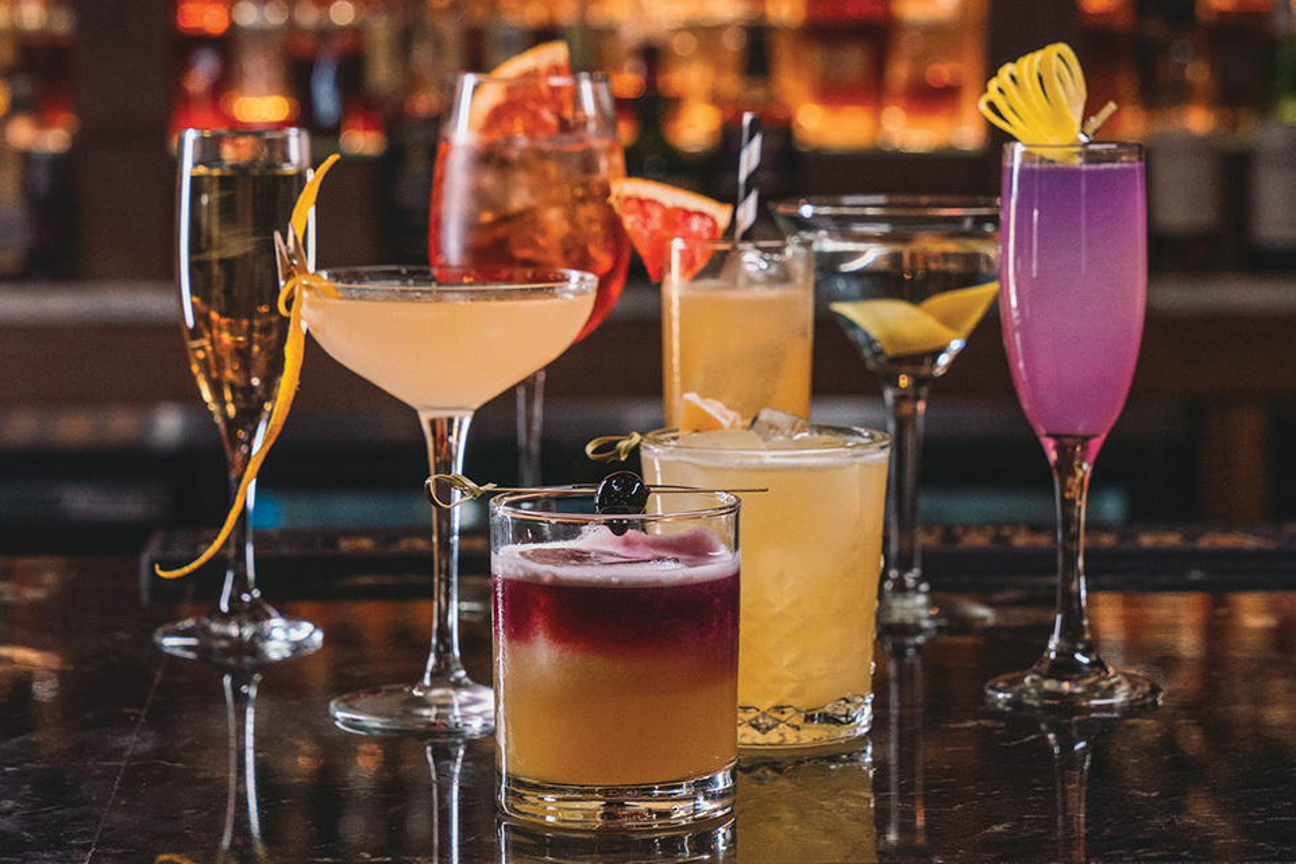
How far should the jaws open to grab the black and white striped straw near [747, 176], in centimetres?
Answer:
~0.7 cm
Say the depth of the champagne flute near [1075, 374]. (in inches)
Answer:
~38.3 in
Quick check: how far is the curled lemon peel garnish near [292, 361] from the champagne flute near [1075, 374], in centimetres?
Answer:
~28.8 cm
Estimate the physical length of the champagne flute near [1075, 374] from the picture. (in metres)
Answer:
~0.209 m
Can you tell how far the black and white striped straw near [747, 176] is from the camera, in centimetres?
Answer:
~105.8 cm
